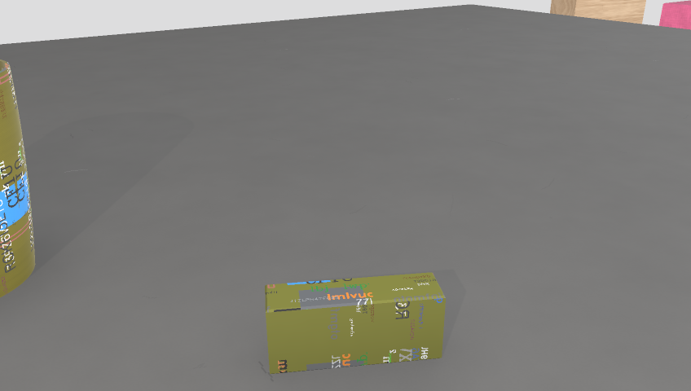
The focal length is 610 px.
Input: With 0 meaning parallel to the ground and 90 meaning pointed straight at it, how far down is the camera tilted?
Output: Roughly 23 deg
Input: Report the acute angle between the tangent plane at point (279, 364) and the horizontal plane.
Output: Roughly 90 deg
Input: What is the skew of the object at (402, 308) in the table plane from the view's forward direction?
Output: Roughly 82 deg
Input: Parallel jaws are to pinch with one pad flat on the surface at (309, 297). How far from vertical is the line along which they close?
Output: Roughly 0 deg
